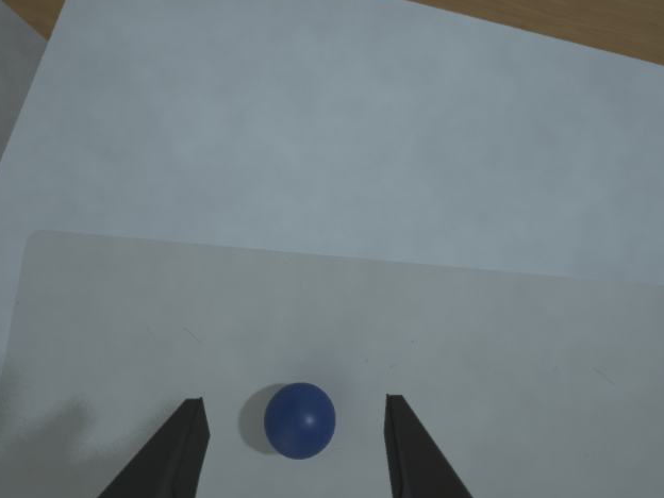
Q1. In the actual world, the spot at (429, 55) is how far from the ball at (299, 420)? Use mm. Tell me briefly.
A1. Estimated: 256mm.

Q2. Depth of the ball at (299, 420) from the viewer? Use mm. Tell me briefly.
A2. Approximately 245mm.

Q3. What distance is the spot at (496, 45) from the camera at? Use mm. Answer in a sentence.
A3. It's about 313mm away.

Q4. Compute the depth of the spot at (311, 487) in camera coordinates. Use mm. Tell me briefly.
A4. Estimated at 281mm.

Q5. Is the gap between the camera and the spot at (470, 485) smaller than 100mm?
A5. no

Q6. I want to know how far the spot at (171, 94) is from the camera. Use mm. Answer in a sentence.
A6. Its depth is about 318mm.

